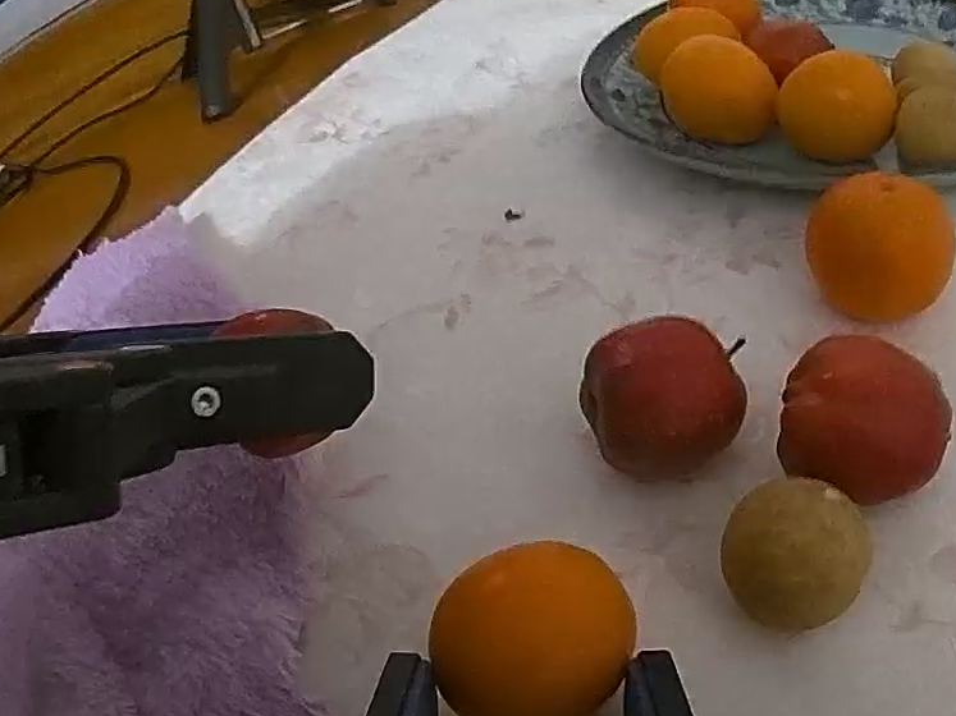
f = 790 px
Q: As a shutter curtain closes across the frame starting from the left, which is hidden last, the round orange at [535, 632] or the red fruit at [863, 413]?
A: the red fruit
Q: After a left-right flip of the image, is the red fruit at [863, 413] to the left or right of the round orange at [535, 632]?
A: left
Q: After turning the picture upside down, would the red fruit at [863, 413] end up nearer the top edge than the round orange at [535, 632]?
A: no
Q: Starting a slow upward pan at the bottom of the picture, which would a viewer see before the other: the round orange at [535, 632] or the red fruit at [863, 413]?
A: the round orange
